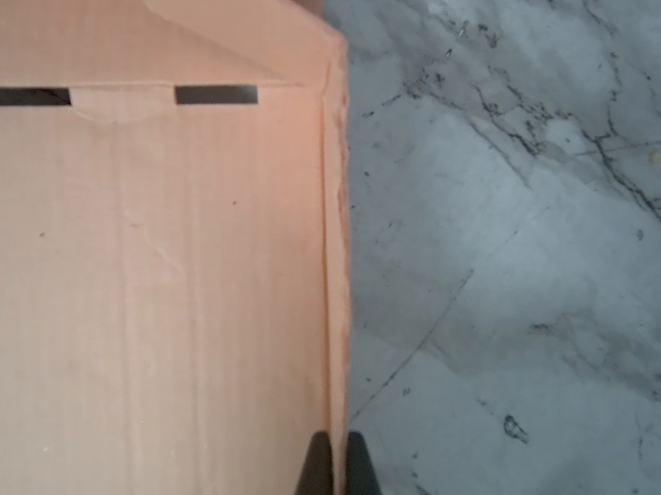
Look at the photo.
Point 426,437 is 0 cm above the tabletop.
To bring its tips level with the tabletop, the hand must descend 2 cm.
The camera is 12 cm above the tabletop.
